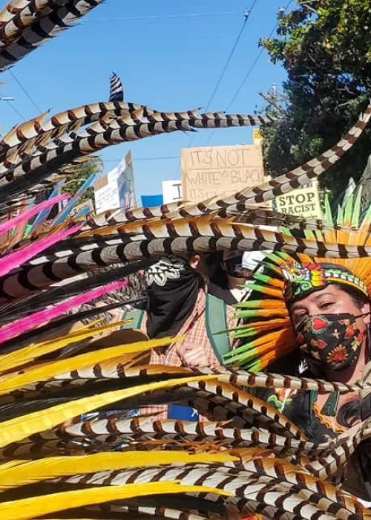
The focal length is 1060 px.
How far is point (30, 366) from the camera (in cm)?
185.2
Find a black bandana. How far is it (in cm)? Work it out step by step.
Location: (170, 296)
Endpoints: (160, 337), (179, 258)
Size in the image = √((179 − 160)² + (337 − 258)²) = 81 px
Real size ≈ 29.1 cm
Depth = focal length × real size ÷ size in the image = 1060 × 29.1 ÷ 81 = 380.8 cm
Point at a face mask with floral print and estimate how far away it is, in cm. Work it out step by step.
Location: (330, 340)
Endpoints: (296, 329), (360, 350)
Size in the image = √((360 − 296)² + (350 − 329)²) = 67 px
Real size ≈ 17.0 cm
Depth = focal length × real size ÷ size in the image = 1060 × 17.0 ÷ 67 = 269.0 cm
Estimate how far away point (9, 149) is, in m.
1.916
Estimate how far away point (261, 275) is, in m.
2.899
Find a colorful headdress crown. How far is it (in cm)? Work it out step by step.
Location: (315, 278)
Endpoints: (284, 278), (365, 284)
Size in the image = √((365 − 284)² + (284 − 278)²) = 81 px
Real size ≈ 21.1 cm
Depth = focal length × real size ÷ size in the image = 1060 × 21.1 ÷ 81 = 276.1 cm
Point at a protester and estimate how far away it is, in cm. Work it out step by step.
Location: (194, 310)
Endpoints: (164, 416), (208, 255)
Size in the image = √((208 − 164)² + (416 − 255)²) = 167 px
Real size ≈ 57.5 cm
Depth = focal length × real size ÷ size in the image = 1060 × 57.5 ÷ 167 = 365.0 cm
